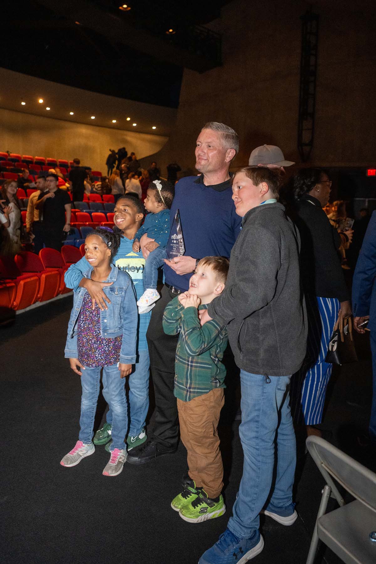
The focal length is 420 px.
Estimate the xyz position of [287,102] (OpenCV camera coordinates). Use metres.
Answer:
(2.82, -5.08, 11.87)

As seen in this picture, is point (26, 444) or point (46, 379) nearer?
point (26, 444)

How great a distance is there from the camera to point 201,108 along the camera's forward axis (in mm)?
14430

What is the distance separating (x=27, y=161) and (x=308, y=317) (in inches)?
630

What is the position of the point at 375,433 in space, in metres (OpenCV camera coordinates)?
(1.06, 0.85, 2.37)

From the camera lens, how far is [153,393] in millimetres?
3277

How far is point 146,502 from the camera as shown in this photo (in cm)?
201

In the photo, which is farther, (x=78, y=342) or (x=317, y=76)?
(x=317, y=76)

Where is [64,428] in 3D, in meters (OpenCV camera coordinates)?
(-0.78, 0.93, 2.64)

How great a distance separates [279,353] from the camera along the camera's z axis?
5.01ft

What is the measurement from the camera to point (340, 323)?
2414 millimetres

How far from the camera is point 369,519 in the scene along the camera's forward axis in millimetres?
1329

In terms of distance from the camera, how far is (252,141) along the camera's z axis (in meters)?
12.8

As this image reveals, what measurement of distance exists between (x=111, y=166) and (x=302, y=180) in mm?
13733

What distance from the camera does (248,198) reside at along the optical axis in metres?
1.58

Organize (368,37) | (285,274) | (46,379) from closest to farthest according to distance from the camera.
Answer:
(285,274), (46,379), (368,37)

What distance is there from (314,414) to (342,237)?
2.89 m

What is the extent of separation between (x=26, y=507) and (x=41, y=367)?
1.81 meters

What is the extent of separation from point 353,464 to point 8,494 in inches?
66.3

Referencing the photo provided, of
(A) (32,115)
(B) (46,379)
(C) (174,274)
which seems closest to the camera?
(C) (174,274)

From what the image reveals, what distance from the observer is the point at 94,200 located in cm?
1190

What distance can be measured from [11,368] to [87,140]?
17.6 m

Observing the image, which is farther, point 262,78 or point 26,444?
point 262,78
